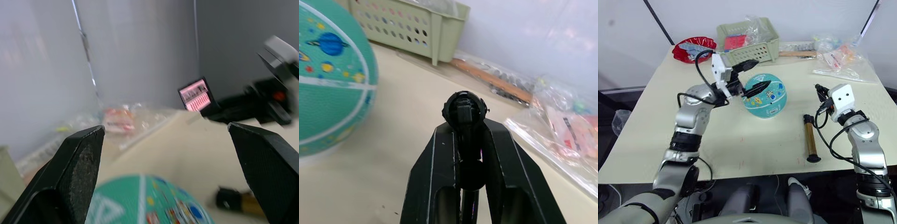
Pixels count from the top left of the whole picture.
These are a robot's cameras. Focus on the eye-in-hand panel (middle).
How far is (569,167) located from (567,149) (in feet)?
0.143

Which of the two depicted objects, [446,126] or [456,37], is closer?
[446,126]

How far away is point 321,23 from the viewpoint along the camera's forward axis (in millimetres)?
159

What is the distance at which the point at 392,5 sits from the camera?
0.400 m

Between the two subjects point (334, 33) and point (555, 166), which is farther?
point (555, 166)

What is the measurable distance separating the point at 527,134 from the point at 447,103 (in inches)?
13.06

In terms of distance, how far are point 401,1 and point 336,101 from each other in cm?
30.7

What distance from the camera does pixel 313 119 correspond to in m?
0.157

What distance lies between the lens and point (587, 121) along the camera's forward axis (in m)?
0.470

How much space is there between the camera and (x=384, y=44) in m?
0.462

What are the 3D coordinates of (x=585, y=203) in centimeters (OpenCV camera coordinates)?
(20.7, 13.9, 30.1)

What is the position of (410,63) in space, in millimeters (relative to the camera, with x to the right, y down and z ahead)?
(-88, -113, 463)

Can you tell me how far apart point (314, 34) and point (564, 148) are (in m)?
0.414

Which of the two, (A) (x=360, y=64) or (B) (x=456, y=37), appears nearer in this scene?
(A) (x=360, y=64)

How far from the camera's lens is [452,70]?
19.38 inches

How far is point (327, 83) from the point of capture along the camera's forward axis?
15.8 centimetres

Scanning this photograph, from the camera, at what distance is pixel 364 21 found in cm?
41.9

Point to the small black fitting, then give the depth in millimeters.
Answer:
(463, 108), 84 millimeters
